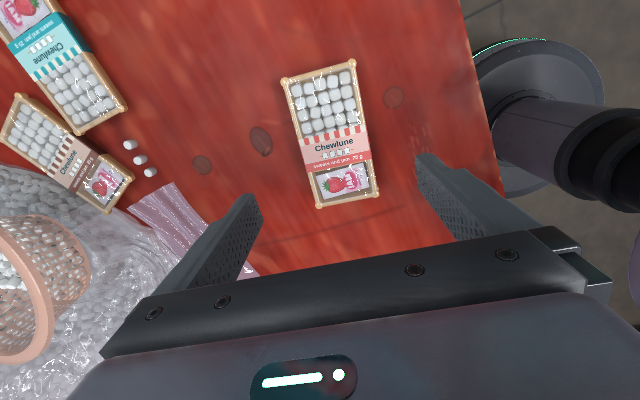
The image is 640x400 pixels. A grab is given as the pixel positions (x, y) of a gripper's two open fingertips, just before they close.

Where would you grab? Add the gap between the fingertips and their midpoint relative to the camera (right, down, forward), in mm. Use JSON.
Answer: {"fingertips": [[293, 146], [375, 127]], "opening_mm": 90, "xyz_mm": [15, -68, 295]}

